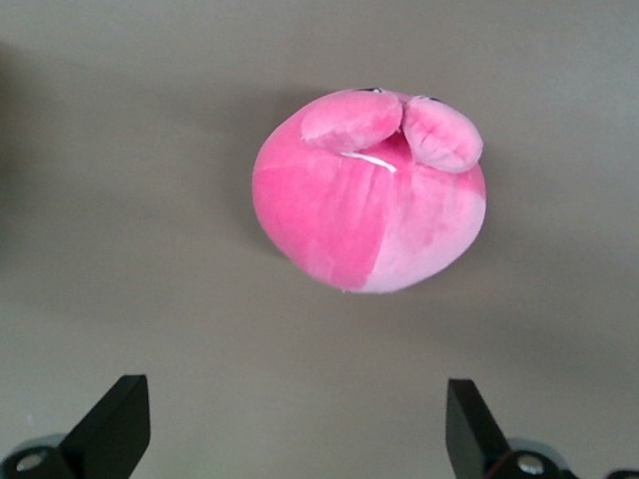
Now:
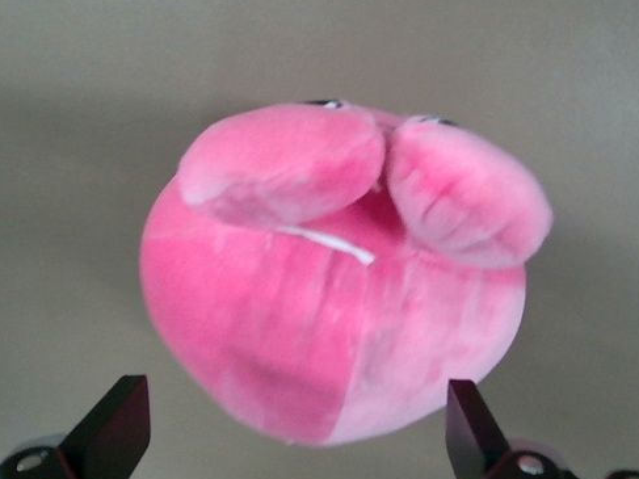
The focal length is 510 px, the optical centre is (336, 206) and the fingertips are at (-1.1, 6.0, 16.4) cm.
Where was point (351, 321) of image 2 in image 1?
[384, 203]
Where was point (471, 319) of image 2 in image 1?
[449, 209]
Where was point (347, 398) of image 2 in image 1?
[381, 247]
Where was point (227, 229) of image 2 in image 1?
[315, 158]
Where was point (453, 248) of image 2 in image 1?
[434, 158]
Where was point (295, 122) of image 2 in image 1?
[363, 98]
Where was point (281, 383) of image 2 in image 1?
[345, 242]
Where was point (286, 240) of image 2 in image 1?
[350, 161]
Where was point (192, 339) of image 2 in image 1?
[293, 222]
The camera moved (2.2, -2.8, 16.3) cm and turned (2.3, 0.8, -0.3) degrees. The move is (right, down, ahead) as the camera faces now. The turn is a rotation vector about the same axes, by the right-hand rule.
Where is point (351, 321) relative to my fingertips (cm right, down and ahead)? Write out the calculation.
In image 1: (384, 203)
Lens distortion: small
Corrected for the turn = (384, 203) rotated by (-2.3, -0.8, 0.3) degrees = (377, 224)
Disparity in y = 224 − 321 = -97 px
Pixels from centre = 224 − 206 = 18 px
Depth = (focal length × move down − pixels from centre × move ahead) ÷ disparity = (510 × (-2.8) − 18 × 16.3) ÷ (-97) = (-1428 − 293.4) ÷ (-97) = -1721.4 ÷ (-97) = 17.7 cm
Right of the camera = (x − centre x) × depth ÷ focal length = (351 − 336) × 17.7 ÷ 510 = 0.5 cm
Down from the camera = (y − centre y) × depth ÷ focal length = (321 − 206) × 17.7 ÷ 510 = 4.0 cm
From the fingertips = (right, down, depth) − fingertips = (0.5, 4.0, 17.7) − (-1.1, 6.0, 16.4) = (1.6, -2.0, 1.3) cm
Would the fingertips close on that exact spot? no
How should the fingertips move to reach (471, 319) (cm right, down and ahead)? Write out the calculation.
In image 1: (449, 209)
Lens distortion: small
Corrected for the turn = (449, 209) rotated by (-2.3, -0.8, 0.3) degrees = (442, 230)
Disparity in y = 230 − 319 = -89 px
Pixels from centre = 230 − 206 = 24 px
Depth = (focal length × move down − pixels from centre × move ahead) ÷ disparity = (510 × (-2.8) − 24 × 16.3) ÷ (-89) = (-1428 − 391.2) ÷ (-89) = -1819.2 ÷ (-89) = 20.4 cm
Right of the camera = (x − centre x) × depth ÷ focal length = (471 − 336) × 20.4 ÷ 510 = 5.4 cm
Down from the camera = (y − centre y) × depth ÷ focal length = (319 − 206) × 20.4 ÷ 510 = 4.5 cm
From the fingertips = (right, down, depth) − fingertips = (5.4, 4.5, 20.4) − (-1.1, 6.0, 16.4) = (6.5, -1.5, 4.0) cm
Would the fingertips close on that exact spot? no
